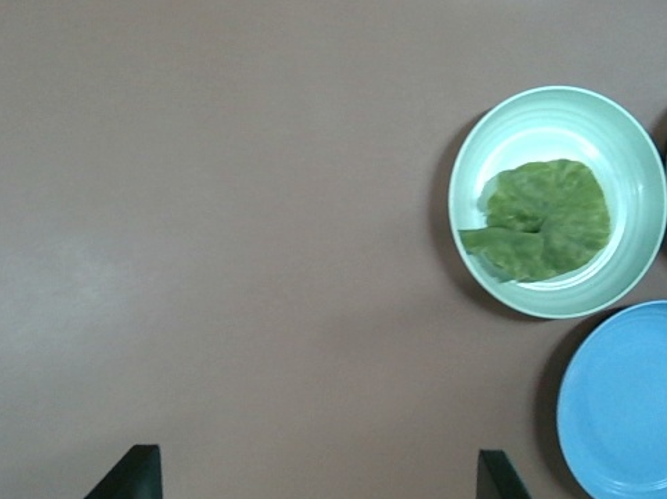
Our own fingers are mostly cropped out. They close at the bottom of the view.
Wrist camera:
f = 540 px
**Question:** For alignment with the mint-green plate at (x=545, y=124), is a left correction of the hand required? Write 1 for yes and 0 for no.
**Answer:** 0

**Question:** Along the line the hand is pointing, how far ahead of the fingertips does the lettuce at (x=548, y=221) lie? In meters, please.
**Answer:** About 0.317m, forward only.

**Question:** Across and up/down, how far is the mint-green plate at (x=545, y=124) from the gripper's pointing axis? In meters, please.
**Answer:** Move the gripper 0.180m right and 0.166m up.

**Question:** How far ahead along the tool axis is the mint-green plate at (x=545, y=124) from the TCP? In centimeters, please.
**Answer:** Roughly 32.7cm.

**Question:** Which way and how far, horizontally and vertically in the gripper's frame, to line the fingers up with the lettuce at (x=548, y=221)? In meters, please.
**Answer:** It's 0.181m right and 0.080m up in the gripper's frame.

